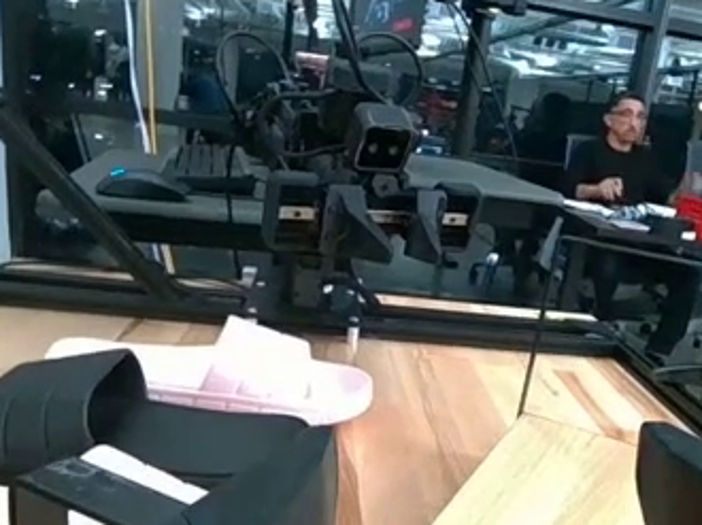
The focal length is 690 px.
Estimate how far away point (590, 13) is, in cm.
388.2
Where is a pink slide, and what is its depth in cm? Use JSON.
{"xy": [252, 375], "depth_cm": 51.1}
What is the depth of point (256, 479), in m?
0.083
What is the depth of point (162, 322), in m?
0.718
